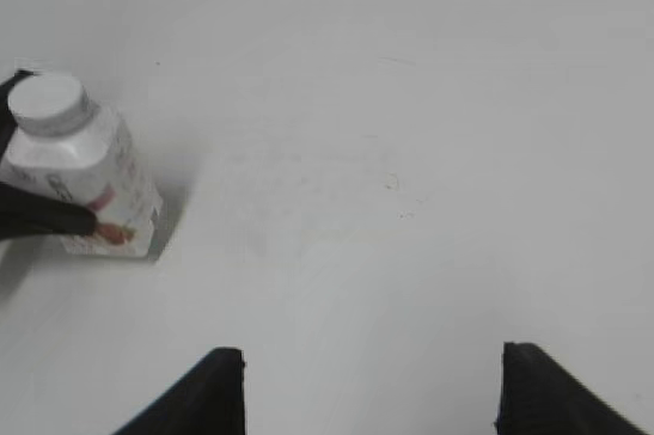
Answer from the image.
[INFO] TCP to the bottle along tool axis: 23.1 centimeters.
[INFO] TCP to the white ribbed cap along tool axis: 23.4 centimeters.
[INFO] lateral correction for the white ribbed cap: Left by 17.2 centimeters.
